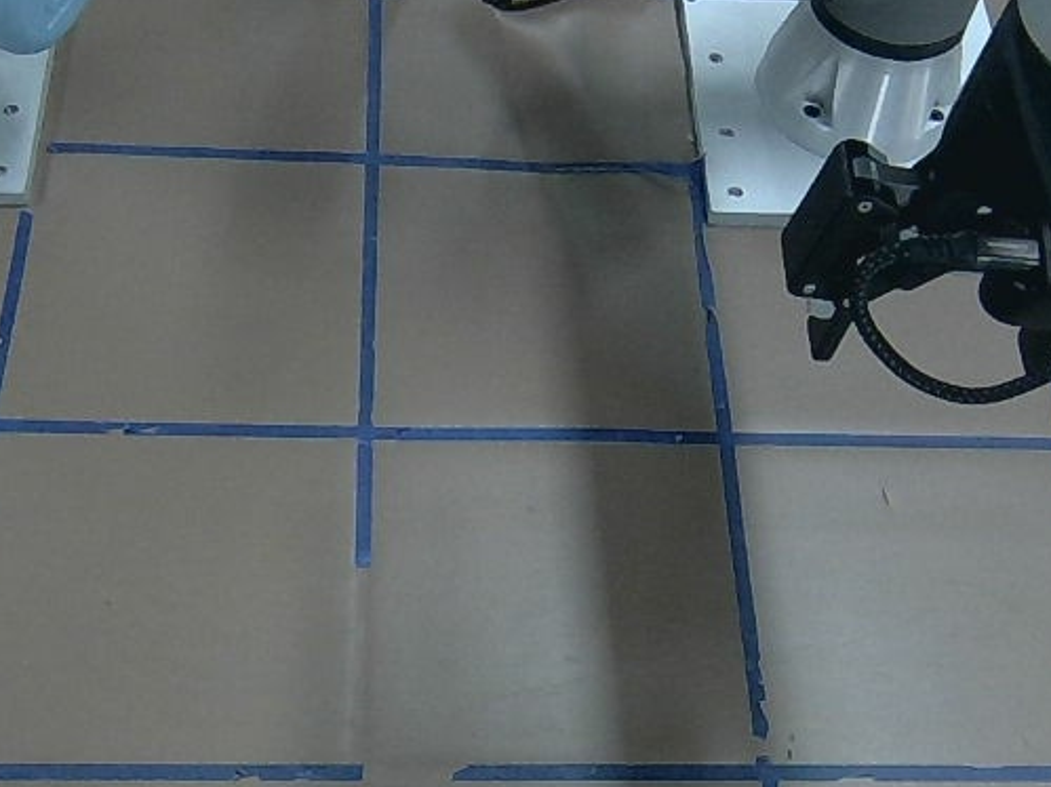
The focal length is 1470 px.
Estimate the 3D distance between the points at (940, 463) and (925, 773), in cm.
22.6
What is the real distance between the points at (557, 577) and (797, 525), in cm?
16.3
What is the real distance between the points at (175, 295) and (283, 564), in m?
0.231
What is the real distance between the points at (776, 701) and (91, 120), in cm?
66.1
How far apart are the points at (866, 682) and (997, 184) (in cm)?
45.6
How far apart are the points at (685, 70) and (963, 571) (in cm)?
46.4
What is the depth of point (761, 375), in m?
1.011
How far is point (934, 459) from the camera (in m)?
0.984
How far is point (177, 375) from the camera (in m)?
0.987
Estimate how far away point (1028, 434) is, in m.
0.992
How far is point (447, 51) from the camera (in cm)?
115.2
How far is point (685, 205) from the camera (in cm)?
108.4
